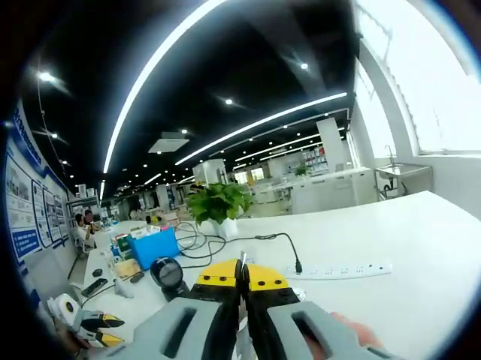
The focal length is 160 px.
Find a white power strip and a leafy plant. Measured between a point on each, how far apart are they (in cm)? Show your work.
White power strip: pixel (370, 269), depth ≈ 26.8 cm
Leafy plant: pixel (218, 202), depth ≈ 79.5 cm
Gap in the image plane ≈ 47.2 cm
Depth gap = 79.5 − 26.8 = 52.7 cm
Straight-line distance = √(gap in the image plane² + depth gap²) = √(47.2² + 52.7²) = 70.7 cm
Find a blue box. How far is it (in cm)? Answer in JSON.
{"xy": [155, 245], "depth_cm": 59.6}
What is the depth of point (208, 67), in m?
1.923
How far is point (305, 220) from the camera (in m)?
0.812
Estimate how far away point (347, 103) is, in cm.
356.1
